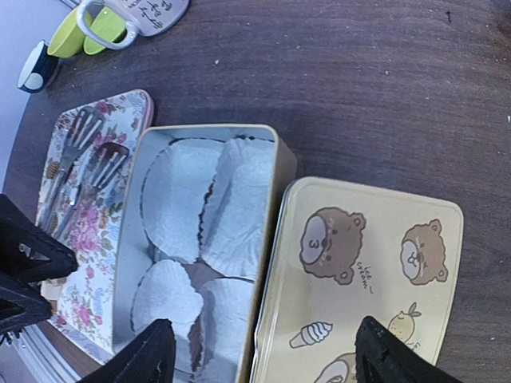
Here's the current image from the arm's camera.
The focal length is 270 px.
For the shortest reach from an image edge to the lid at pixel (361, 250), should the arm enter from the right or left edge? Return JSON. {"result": "right"}
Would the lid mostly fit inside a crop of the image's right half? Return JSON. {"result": "yes"}
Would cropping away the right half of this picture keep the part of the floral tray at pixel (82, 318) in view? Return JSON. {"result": "yes"}
